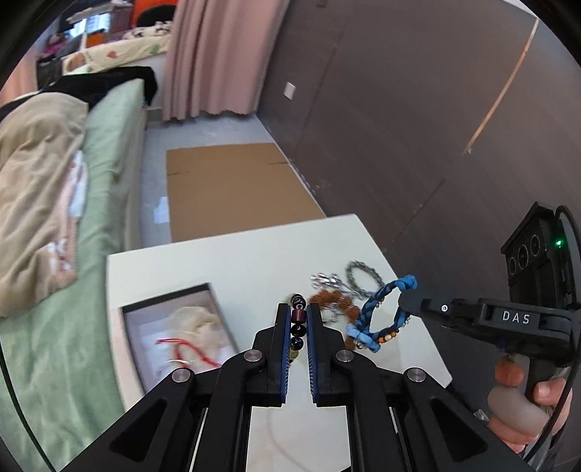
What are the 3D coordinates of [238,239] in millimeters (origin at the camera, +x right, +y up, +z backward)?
(-77, -5, -342)

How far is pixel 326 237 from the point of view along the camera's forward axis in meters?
0.389

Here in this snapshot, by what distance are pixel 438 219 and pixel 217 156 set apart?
109.7 cm

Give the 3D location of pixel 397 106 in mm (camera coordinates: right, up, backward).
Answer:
(351, 439, -632)

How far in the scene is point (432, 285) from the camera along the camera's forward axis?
2.085ft

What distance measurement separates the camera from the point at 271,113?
141.4 centimetres

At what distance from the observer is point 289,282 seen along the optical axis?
31.9 cm

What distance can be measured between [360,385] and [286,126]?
55.21 inches

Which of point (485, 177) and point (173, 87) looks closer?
point (485, 177)

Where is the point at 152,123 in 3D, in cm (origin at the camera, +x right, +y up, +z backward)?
(-94.9, 78.8, -126.9)

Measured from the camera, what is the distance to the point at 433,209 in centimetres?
60.4

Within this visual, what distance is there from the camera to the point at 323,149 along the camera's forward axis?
1022mm

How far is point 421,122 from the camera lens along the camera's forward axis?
1.885 ft

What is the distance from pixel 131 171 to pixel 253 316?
63.6 cm

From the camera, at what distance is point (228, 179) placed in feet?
3.565

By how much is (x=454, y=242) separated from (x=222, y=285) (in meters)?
0.623

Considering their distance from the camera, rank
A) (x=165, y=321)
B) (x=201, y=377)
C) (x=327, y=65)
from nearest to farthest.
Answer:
(x=201, y=377) < (x=165, y=321) < (x=327, y=65)

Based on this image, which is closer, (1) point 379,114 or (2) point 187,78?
(1) point 379,114

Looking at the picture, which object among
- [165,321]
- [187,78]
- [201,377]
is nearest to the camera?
[201,377]

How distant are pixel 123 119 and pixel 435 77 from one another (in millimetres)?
949

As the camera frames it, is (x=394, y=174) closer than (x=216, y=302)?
No

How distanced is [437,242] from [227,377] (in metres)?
0.717

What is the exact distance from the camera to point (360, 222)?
1.424 ft
